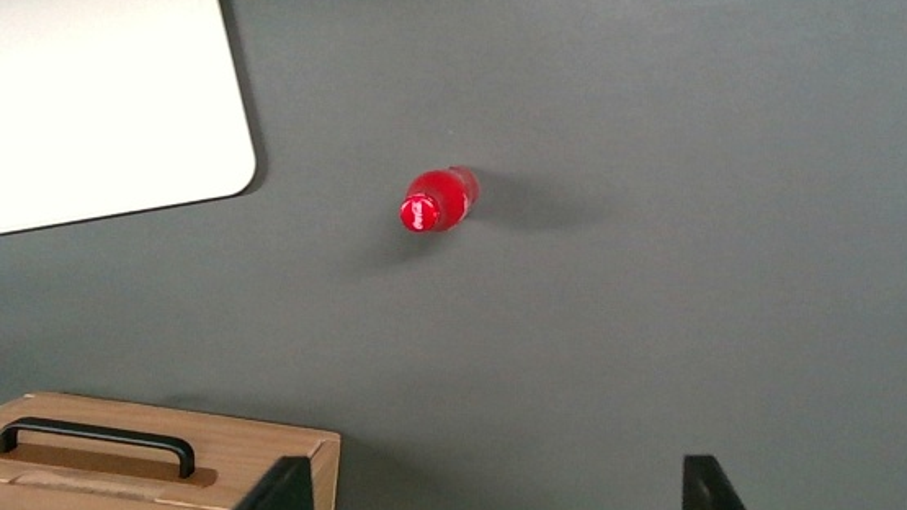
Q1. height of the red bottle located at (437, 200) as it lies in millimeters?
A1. I'd say 168 mm.

